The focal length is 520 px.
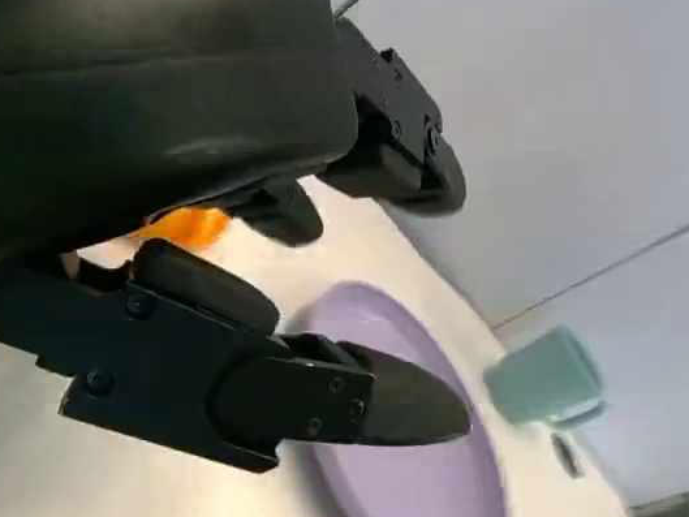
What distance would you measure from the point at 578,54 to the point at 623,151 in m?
0.105

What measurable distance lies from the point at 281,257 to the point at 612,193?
36.0cm

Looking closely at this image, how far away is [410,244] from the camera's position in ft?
1.920

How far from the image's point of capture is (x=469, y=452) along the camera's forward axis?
373 millimetres

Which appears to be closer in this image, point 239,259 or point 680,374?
point 239,259

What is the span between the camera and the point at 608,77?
1.549 ft

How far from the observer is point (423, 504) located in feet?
1.022

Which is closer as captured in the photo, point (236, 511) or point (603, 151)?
point (236, 511)

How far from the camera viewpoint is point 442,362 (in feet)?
1.297

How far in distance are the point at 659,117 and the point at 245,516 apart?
0.492 metres

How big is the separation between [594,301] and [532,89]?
24.9 cm

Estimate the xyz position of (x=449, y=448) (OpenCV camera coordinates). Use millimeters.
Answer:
(78, 141, 369)

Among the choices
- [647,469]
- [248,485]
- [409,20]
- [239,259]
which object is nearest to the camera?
[248,485]

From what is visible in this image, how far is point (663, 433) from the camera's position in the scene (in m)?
0.611

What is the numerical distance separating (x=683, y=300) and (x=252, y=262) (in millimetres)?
477

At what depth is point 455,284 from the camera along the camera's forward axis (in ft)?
1.994

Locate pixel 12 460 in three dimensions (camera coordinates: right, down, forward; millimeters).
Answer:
(-105, 64, 161)

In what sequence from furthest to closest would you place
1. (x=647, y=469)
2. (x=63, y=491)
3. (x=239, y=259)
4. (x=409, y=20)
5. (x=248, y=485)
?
(x=647, y=469)
(x=409, y=20)
(x=239, y=259)
(x=248, y=485)
(x=63, y=491)

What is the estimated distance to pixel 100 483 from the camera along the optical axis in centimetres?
17.8

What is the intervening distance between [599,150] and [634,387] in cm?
30.0

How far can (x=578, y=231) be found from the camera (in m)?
0.542

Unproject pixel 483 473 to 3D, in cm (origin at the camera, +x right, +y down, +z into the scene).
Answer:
(10.0, 15.6, 35.9)
